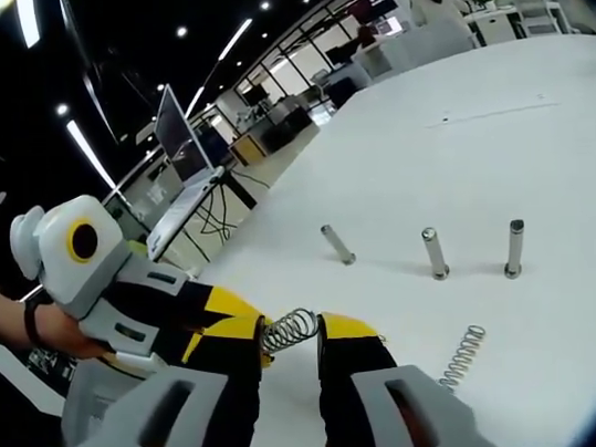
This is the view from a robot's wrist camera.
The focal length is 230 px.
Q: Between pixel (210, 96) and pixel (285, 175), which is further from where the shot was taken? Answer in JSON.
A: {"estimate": "pixel (210, 96)"}
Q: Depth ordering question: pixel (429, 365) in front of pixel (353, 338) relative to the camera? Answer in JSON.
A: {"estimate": false}
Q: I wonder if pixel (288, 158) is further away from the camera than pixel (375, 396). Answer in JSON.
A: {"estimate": true}
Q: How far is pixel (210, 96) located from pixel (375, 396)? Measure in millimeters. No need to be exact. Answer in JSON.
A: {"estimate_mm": 6471}
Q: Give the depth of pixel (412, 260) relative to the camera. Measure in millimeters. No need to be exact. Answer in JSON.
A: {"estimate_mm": 219}
